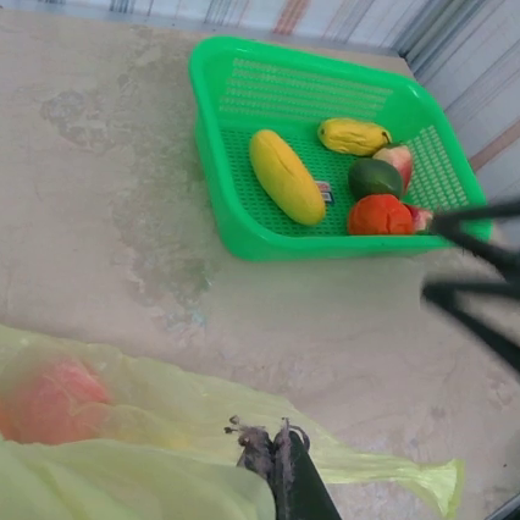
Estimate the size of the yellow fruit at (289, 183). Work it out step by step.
Physical size ≈ 12.4 cm
Opposite edges: (253, 136), (318, 222)
Size in the image = √((318 - 253)² + (222 - 136)²) = 108 px
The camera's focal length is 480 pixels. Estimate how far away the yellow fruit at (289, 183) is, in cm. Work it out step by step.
Distance = focal length · physical size / size in the image = 480 · 12.4 / 108 = 55.1 cm
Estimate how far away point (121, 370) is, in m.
0.380
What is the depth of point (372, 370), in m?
0.541
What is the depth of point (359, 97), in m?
0.640
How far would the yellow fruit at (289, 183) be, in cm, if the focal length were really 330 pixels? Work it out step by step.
Distance = focal length · physical size / size in the image = 330 · 12.4 / 108 = 37.9 cm
